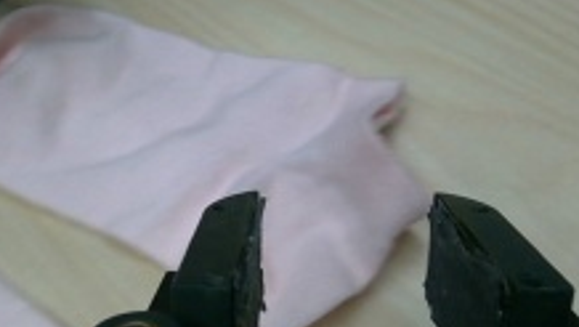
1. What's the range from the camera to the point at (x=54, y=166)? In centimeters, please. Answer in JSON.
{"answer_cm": 20.0}
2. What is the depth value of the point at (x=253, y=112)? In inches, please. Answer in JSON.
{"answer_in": 7.9}
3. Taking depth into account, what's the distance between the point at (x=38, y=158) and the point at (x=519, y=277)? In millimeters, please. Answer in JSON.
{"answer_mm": 175}
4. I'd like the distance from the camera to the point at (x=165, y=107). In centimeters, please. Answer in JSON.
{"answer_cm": 20.7}
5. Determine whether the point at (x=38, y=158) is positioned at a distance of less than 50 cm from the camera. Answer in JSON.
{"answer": true}
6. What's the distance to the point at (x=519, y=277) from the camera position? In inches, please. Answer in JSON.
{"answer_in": 2.8}
